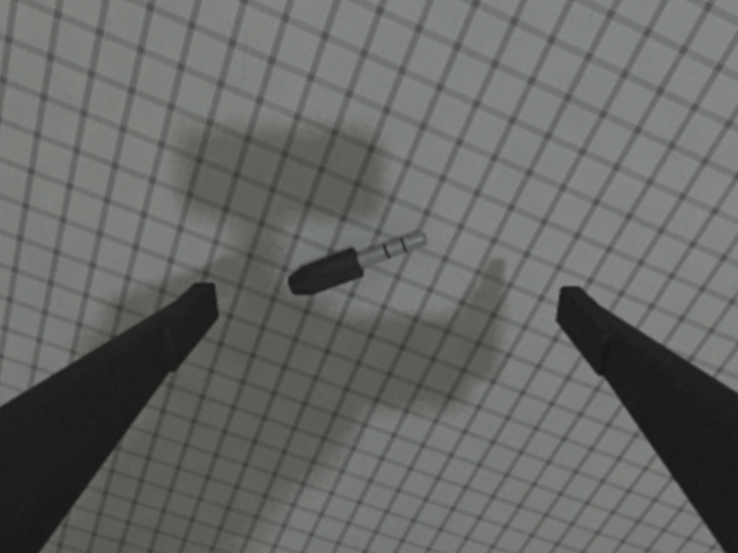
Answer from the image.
- Need depth of the spot at pixel [378, 30] from the camera.
Options: 73 mm | 153 mm
- 153 mm
- Report the depth value at the spot at pixel [142, 515].
Options: 249 mm | 401 mm | 155 mm
- 249 mm
- closest to cam between the spot at pixel [616, 292] and the spot at pixel [694, 52]?
Options: the spot at pixel [616, 292] | the spot at pixel [694, 52]
- the spot at pixel [694, 52]
- distance camera the spot at pixel [662, 216]
Options: 172 mm | 79 mm | 811 mm | 373 mm
- 172 mm
- What distance is the plug near [349, 266] from the camera at?
Options: 269 mm | 175 mm
- 175 mm
